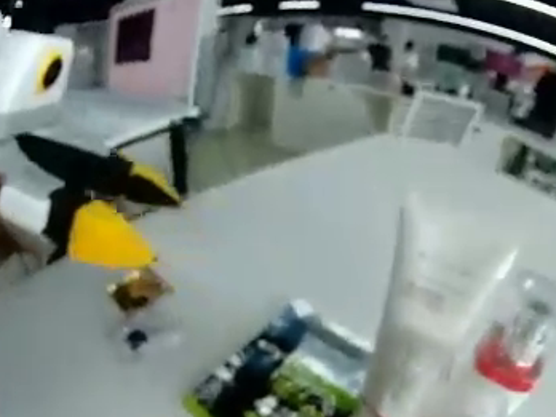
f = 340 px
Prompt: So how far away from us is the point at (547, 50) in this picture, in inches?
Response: That's 120.8 in.

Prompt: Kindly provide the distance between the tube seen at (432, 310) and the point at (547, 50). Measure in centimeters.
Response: Somewhere around 499.1 cm.

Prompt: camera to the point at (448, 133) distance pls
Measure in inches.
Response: 66.4 in, roughly.

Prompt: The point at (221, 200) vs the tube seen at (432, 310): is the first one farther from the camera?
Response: Yes

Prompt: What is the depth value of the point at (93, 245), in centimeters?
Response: It's 14.6 cm away.

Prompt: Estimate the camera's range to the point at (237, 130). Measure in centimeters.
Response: Approximately 362.6 cm.

